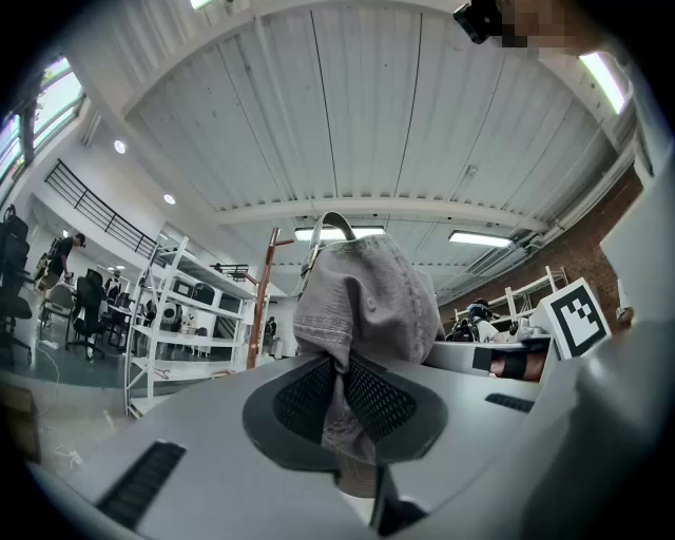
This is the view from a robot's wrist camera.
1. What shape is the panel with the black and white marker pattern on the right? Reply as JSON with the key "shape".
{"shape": "square"}
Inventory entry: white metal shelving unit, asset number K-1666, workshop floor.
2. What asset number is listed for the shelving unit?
The asset number listed for the shelving unit is K-1666.
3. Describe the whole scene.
A dark gripper holds a piece of grey fabric that looks like a cap above a pale surface. Behind it is a large indoor workspace with white shelving, office chairs and a few people on the left. The ceiling is white and ribbed with bright lights, and there is a brick wall on the right.
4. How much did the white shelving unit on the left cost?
The photo doesn't show what the shelving unit cost, so I can't tell.
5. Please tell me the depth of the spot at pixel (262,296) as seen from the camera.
approximately 0.6 metres
